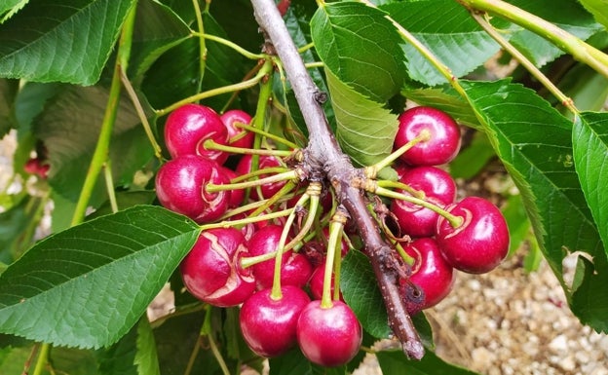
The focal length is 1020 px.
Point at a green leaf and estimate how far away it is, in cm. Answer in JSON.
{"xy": [81, 139], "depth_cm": 47.8}
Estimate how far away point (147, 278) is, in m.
0.329
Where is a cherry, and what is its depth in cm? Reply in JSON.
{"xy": [218, 268], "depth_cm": 32.7}
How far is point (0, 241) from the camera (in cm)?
59.7
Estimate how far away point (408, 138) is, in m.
0.352
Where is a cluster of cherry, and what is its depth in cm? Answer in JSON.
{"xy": [273, 239], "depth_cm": 33.1}
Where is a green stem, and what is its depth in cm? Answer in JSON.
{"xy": [218, 91], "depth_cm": 37.2}
